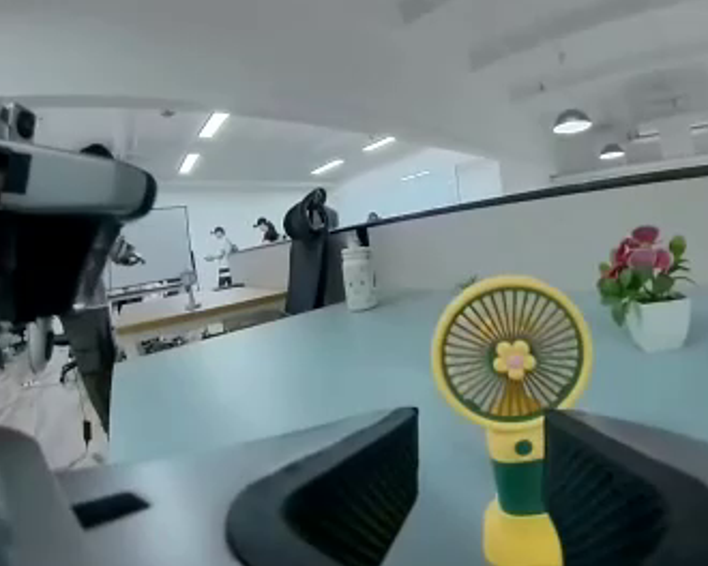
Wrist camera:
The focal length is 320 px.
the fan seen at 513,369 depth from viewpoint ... 13.2 centimeters
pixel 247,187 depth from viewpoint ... 686.6 centimeters
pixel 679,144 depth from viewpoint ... 326.9 centimeters
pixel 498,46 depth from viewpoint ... 332.3 centimeters
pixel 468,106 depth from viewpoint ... 417.3 centimeters
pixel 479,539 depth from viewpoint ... 15.5 centimeters
